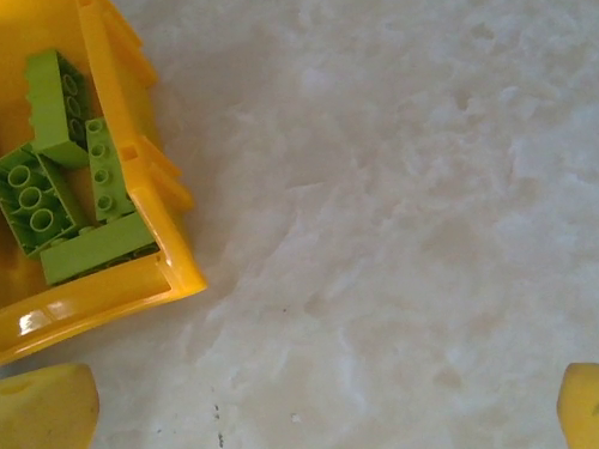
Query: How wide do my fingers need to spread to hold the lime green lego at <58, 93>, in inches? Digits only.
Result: 1.4
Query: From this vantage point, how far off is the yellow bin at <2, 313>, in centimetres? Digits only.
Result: 22.1
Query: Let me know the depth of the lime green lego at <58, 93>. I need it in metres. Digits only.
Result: 0.268
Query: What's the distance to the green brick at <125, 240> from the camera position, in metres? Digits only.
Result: 0.239
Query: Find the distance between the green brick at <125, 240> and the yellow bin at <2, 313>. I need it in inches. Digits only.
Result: 2.5
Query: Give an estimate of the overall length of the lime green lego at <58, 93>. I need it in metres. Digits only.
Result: 0.069
